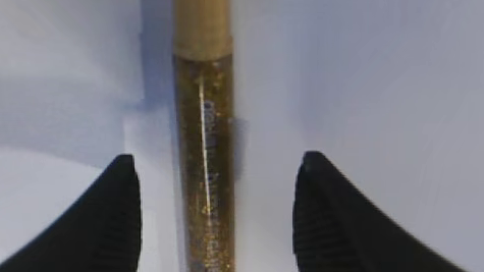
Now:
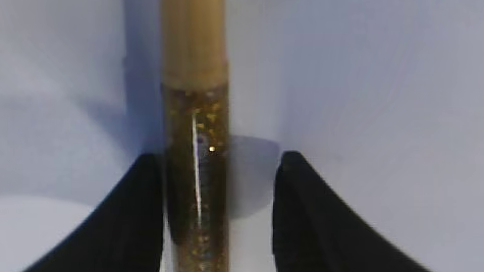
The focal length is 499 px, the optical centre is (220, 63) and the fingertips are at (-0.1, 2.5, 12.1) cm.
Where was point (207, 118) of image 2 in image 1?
[213, 86]
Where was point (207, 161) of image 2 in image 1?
[213, 125]
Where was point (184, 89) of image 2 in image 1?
[193, 59]
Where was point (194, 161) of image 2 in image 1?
[201, 125]
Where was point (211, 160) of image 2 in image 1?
[217, 124]
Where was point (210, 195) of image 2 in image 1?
[216, 157]
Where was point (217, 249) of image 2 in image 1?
[224, 208]
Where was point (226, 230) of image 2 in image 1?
[232, 191]
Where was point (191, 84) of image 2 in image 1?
[199, 55]
